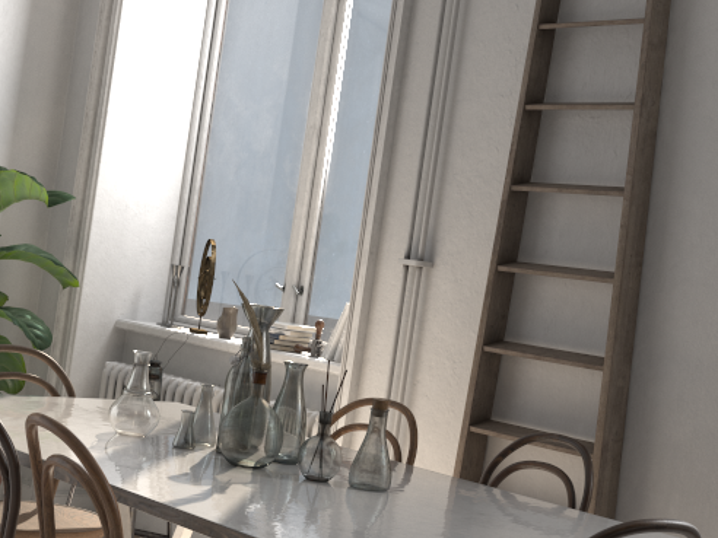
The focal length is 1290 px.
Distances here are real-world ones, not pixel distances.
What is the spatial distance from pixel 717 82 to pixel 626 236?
510mm

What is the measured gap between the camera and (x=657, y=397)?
3690 mm

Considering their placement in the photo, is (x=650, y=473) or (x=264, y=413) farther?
(x=650, y=473)

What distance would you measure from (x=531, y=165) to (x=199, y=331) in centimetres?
216

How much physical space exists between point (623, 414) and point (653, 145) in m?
0.80

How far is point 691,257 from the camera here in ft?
12.0

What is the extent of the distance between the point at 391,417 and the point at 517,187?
0.96m

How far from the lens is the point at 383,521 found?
2640 millimetres

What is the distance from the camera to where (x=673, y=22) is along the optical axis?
149 inches

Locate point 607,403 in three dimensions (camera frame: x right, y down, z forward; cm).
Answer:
(72, 39, 368)

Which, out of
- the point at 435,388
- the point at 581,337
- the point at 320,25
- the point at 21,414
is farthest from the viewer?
the point at 320,25

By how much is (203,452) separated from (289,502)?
2.00 feet

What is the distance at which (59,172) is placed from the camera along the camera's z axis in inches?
245

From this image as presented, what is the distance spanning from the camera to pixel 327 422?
3.06 meters

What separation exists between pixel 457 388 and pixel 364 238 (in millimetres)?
711

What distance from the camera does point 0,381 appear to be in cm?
583

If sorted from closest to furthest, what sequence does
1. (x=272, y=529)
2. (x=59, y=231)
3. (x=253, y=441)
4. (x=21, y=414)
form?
(x=272, y=529)
(x=253, y=441)
(x=21, y=414)
(x=59, y=231)

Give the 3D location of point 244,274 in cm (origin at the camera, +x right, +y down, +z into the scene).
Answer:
(-52, 3, 595)

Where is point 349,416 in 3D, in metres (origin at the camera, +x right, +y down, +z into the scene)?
(-0.03, 0.52, 4.57)

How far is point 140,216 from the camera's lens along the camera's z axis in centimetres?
615

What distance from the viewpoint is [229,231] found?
6.06 metres

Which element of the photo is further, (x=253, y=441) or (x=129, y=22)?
(x=129, y=22)
